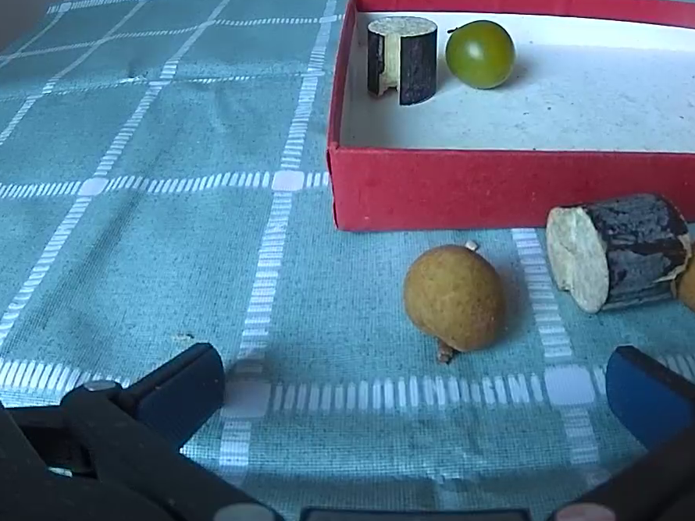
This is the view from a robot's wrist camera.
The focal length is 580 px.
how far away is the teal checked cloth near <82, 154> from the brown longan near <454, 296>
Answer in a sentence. The direct distance between the brown longan near <454, 296> and the teal checked cloth near <82, 154> works out to 20.0 cm.
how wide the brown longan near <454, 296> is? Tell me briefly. The width of the brown longan near <454, 296> is 2.6 cm.
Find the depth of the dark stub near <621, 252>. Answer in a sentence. Relative to the camera, the dark stub near <621, 252> sits at a depth of 15.3 cm.
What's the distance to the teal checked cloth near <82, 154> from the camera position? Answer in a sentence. The camera depth at the teal checked cloth near <82, 154> is 24.4 cm.
